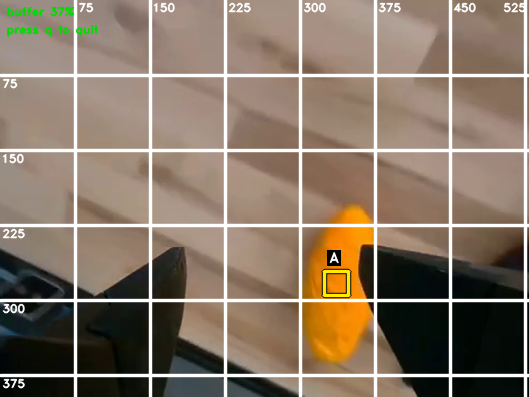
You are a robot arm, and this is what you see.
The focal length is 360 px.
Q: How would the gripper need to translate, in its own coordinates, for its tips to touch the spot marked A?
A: Right: 5.1 centimetres, down: 7.8 centimetres and forward: 10.4 centimetres.
